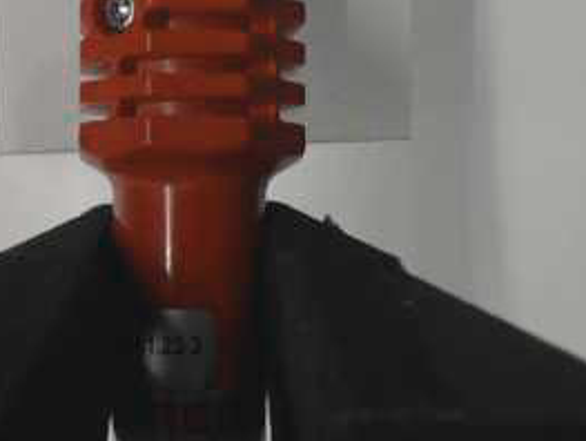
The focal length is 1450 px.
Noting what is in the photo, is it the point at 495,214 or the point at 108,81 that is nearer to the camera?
the point at 108,81

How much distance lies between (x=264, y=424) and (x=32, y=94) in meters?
0.057

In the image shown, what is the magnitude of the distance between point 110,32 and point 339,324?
0.058 m

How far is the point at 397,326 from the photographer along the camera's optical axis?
0.103 meters

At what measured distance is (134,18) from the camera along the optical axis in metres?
0.146

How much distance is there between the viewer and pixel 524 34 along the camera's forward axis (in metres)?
0.211

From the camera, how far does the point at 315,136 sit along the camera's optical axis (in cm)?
19.3

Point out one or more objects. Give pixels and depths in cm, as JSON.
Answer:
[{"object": "iron", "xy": [186, 379], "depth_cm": 14.6}]

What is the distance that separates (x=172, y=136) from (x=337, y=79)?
0.177 ft

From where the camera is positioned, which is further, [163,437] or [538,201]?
[538,201]

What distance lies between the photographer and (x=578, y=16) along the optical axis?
21.2 centimetres

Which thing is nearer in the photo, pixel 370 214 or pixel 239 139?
pixel 239 139

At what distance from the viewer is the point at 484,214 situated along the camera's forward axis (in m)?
0.214

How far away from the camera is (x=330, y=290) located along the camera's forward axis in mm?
113

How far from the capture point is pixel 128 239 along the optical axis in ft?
0.489

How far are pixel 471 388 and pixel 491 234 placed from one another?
0.414 ft

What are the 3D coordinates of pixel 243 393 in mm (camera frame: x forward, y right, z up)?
(148, -5, -18)

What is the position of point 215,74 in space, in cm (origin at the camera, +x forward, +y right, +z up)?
(14.5, -0.8, 1.5)
